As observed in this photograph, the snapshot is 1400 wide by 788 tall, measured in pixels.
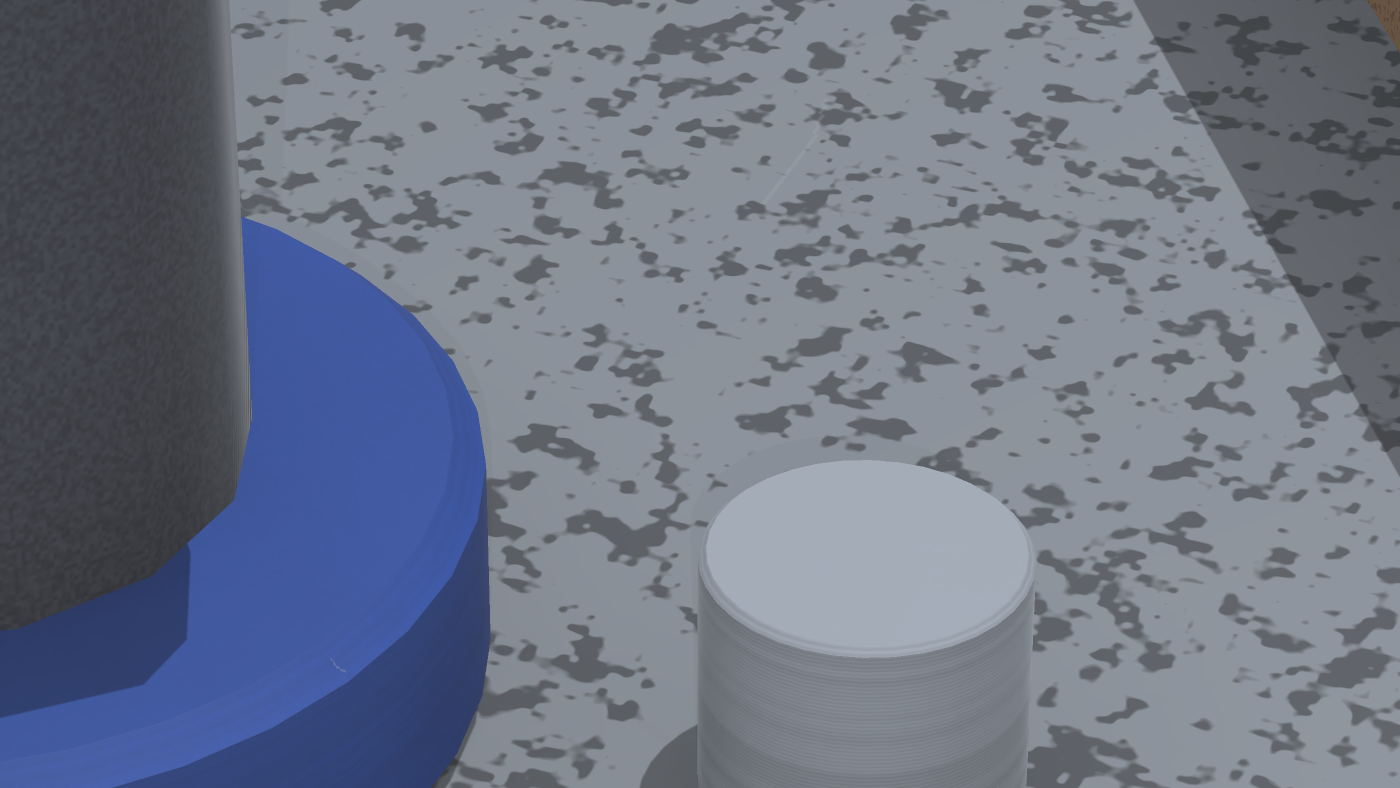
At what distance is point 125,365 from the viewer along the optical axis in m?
0.61

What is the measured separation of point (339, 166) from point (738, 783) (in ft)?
0.57

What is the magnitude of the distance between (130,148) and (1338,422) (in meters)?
0.20

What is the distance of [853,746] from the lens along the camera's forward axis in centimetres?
62.6

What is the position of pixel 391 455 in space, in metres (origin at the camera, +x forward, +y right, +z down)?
(0.653, -0.038, 0.008)

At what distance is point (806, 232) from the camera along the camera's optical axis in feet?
2.50

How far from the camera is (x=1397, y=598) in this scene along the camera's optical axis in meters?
0.69

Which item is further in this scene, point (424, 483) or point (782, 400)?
point (782, 400)

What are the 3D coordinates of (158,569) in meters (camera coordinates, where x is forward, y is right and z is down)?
(0.632, -0.065, 0.021)

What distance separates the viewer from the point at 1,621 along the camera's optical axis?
62.1 centimetres

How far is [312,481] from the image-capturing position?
2.125ft

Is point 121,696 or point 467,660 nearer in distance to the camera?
point 121,696

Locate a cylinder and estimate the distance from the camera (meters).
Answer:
(864,633), 0.621 meters

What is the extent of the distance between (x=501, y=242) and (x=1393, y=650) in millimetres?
155

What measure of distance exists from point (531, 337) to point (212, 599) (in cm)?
12.2

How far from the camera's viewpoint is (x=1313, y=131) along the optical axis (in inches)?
31.00

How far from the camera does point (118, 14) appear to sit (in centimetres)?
58.9
